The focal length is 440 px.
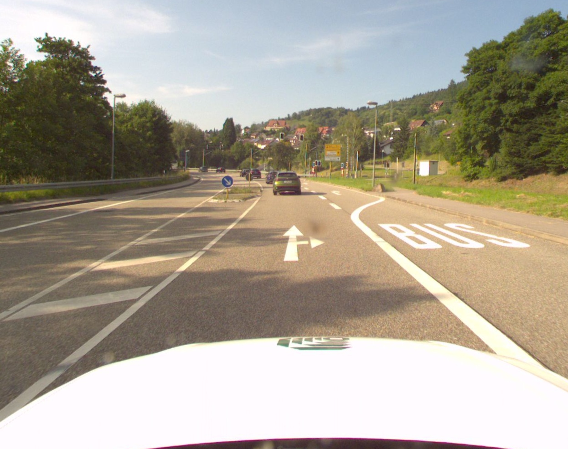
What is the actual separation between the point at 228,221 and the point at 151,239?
3.65m

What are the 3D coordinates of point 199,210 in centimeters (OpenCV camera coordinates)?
(-336, -63, 1830)

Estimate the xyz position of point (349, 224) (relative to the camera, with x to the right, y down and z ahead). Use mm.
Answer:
(1969, -38, 12972)

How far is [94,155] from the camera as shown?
3672 cm

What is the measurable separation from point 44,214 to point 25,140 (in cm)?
978

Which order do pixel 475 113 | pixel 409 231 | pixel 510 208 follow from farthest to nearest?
pixel 475 113
pixel 510 208
pixel 409 231

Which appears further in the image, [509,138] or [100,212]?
[509,138]

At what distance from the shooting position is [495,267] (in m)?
7.01

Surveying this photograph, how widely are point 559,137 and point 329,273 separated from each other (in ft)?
147

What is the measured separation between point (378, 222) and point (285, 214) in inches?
149

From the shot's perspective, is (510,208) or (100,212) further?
(100,212)

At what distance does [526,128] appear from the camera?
45430mm

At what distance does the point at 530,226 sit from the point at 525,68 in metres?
42.7

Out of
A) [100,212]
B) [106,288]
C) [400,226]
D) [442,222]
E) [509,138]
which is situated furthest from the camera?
[509,138]

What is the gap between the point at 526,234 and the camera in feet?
33.6

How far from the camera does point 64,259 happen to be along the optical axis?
864cm

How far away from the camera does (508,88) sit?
4647 cm

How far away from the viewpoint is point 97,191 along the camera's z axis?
28.9 m

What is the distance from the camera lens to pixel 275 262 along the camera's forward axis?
787 cm

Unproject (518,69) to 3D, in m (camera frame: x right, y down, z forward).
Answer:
(25.78, -16.79, 45.45)

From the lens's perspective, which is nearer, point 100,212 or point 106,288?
point 106,288

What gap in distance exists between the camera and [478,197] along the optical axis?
19014mm

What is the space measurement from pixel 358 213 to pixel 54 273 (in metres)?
10.9
